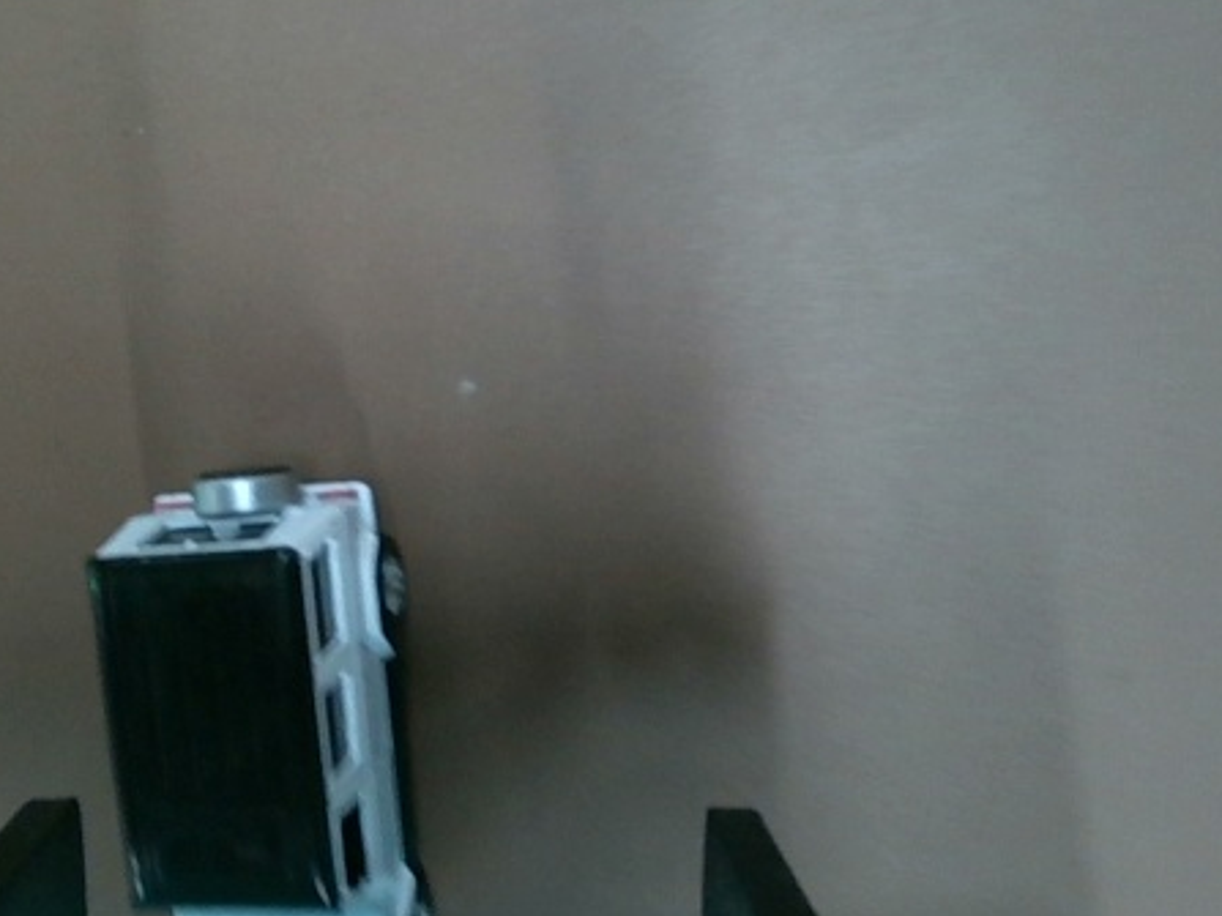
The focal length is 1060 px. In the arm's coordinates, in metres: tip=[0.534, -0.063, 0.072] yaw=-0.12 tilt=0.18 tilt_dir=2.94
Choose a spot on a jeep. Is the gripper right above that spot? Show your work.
Jeep: at (272, 764)
Where the gripper would land: (482, 681)
Error right in the picture ~ -0.028 m
Error up in the picture ~ 0.002 m
Picture right, in the arm's axes = (cos(yaw), sin(yaw)) = (cos(-0.12), sin(-0.12)) = (0.993, -0.120)
Picture up, in the arm's axes = (-sin(yaw), cos(yaw)) = (0.120, 0.993)
Move = error right * picture right + error up * picture up = -0.028 * (0.993, -0.120) + 0.002 * (0.120, 0.993) = (-0.028, 0.005) m
New position = tip + move = (0.534, -0.063) + (-0.028, 0.005) = (0.506, -0.058) m
Length of the move = sqrt((-0.028)**2 + 0.005**2) = 0.028 m
Lined up (within 0.02 m)? 0.028 >= 0.02, so no
